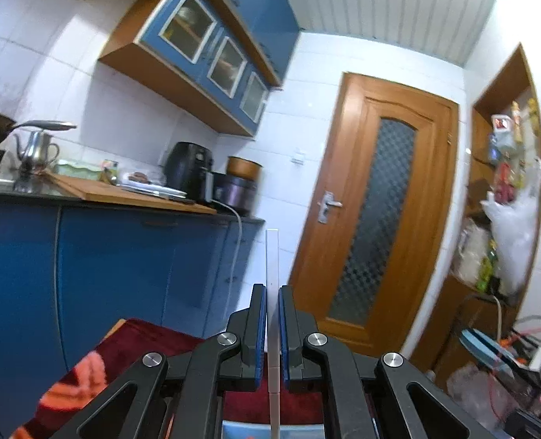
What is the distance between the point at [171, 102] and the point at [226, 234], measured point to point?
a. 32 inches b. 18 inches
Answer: a
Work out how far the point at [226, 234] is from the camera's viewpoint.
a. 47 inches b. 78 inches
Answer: a
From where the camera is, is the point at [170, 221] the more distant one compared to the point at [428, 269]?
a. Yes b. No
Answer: b
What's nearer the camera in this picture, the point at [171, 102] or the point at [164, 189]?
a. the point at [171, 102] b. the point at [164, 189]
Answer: b
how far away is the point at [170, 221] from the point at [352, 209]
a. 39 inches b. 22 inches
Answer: a
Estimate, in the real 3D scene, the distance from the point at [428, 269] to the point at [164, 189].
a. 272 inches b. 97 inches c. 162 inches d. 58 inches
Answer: d
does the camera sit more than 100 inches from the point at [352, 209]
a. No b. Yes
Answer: a
